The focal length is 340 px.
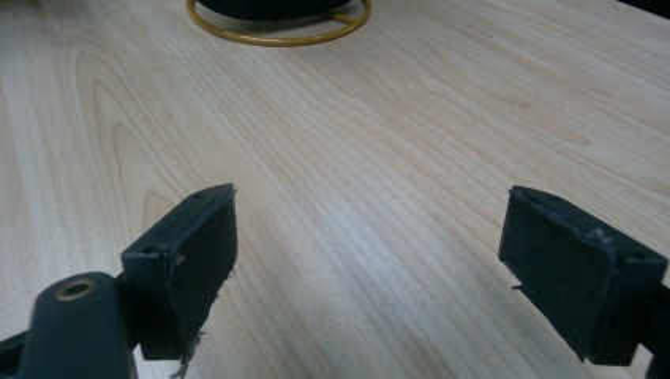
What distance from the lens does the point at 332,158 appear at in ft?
0.597

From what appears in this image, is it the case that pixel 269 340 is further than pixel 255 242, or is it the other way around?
pixel 255 242

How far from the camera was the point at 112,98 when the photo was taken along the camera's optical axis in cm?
20.3

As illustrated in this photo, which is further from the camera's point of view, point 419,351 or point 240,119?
point 240,119

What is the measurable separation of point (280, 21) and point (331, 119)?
13.1 centimetres

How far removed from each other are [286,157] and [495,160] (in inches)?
4.49

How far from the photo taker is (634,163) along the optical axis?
0.194m

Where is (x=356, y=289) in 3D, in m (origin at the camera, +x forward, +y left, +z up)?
(0.135, -0.009, -0.040)

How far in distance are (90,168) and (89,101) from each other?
2.29 inches

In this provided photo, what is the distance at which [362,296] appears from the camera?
134mm

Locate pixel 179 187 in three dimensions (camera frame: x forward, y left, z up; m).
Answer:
(0.163, 0.074, 0.001)

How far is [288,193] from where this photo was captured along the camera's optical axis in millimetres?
165

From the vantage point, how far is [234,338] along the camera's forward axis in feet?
0.395

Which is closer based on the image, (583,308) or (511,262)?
(583,308)

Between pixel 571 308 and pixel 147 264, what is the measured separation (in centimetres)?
8.5

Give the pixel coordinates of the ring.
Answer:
(275, 30)

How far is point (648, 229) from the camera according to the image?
16.4 centimetres

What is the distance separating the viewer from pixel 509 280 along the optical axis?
0.465 ft
